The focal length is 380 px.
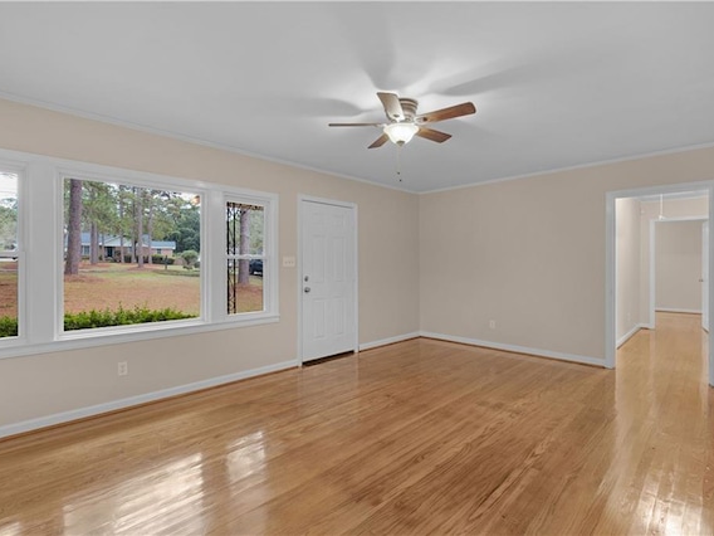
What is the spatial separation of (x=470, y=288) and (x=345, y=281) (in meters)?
2.00

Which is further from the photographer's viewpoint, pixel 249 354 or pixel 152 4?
pixel 249 354

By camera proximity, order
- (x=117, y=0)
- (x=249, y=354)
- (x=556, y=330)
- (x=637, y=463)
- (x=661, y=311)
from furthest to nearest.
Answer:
(x=661, y=311) → (x=556, y=330) → (x=249, y=354) → (x=637, y=463) → (x=117, y=0)

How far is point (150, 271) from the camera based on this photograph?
3669 mm

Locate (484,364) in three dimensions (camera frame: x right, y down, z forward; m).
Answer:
(1.60, 1.21, 4.82)

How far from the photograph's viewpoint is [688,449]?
2.64m

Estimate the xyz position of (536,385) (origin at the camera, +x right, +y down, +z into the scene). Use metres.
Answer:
(1.86, 1.22, 4.00)

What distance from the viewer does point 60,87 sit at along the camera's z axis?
2.67 m

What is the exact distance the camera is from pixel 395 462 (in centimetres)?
247

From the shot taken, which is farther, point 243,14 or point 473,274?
point 473,274

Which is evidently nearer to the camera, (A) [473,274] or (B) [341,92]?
(B) [341,92]

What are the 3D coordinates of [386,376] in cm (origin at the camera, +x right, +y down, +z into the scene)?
(33, 122, 429)

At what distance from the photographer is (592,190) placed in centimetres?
475

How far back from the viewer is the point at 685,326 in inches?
284

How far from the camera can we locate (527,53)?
2266 millimetres

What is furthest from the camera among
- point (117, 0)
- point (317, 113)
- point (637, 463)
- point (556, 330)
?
point (556, 330)

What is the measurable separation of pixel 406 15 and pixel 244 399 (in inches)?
129

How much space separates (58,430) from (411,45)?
12.0ft

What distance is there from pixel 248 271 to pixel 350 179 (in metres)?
2.00

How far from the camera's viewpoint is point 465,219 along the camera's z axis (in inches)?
234

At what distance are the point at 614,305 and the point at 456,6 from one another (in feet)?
13.7

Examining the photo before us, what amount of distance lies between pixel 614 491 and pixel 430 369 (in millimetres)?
2484

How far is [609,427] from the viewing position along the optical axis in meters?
2.99
